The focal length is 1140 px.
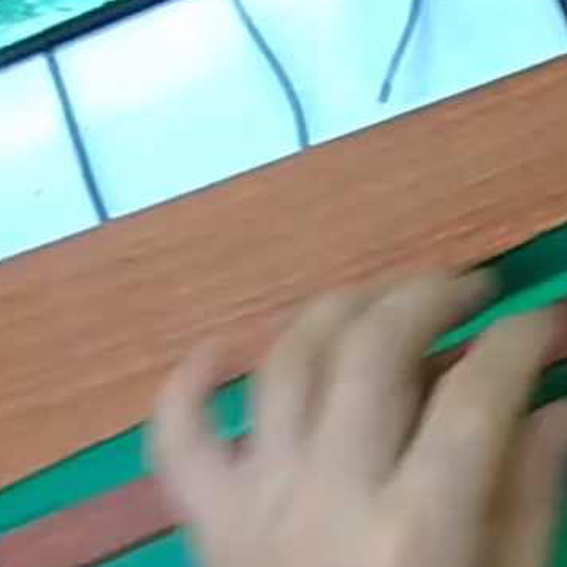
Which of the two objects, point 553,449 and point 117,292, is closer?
point 553,449

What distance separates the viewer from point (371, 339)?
0.24 m

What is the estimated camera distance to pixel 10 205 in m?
0.38

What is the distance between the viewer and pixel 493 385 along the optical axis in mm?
239

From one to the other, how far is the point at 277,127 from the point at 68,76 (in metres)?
0.07

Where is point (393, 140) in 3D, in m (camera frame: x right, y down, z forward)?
(0.034, -0.044, 0.346)

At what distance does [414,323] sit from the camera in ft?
0.81

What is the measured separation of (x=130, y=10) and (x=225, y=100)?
0.05 m

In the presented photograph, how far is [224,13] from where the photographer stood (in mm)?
379

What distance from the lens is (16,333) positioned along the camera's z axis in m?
0.36

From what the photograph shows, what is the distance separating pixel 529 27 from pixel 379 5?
5.0cm

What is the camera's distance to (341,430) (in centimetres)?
23.9

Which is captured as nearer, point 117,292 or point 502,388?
point 502,388

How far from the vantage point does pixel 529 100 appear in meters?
0.34

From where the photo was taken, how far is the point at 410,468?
0.23 metres

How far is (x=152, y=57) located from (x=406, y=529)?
0.21m

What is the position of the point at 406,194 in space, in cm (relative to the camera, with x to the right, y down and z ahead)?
(3.7, -2.7, 34.2)

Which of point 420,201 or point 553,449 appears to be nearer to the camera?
point 553,449

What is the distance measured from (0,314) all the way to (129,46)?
0.10 m

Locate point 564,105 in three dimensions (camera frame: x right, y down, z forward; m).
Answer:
(0.085, -0.054, 0.335)
